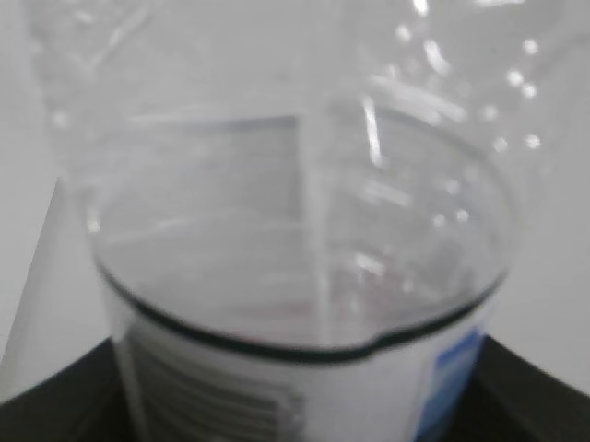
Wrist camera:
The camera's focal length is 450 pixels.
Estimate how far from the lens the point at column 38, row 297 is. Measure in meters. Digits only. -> 0.417
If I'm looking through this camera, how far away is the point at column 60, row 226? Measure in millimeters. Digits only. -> 444
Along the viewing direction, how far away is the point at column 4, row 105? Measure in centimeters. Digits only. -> 38.2
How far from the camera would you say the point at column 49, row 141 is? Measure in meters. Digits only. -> 0.437
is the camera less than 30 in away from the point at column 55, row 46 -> Yes
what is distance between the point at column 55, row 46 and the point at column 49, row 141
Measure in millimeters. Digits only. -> 91
